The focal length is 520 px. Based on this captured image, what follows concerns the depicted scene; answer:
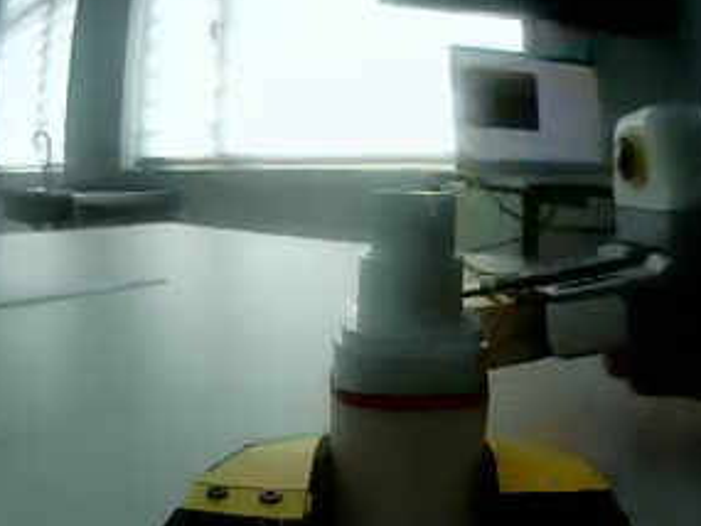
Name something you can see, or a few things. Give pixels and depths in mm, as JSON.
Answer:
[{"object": "pump bottle", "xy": [404, 458], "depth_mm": 86}]

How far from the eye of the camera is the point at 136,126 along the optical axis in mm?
2360

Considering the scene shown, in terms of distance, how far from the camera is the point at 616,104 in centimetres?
119.5

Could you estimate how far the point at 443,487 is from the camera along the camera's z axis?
0.283 ft

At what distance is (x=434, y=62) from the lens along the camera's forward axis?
4.811ft

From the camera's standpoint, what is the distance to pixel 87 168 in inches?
98.41

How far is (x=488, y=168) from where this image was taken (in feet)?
3.140
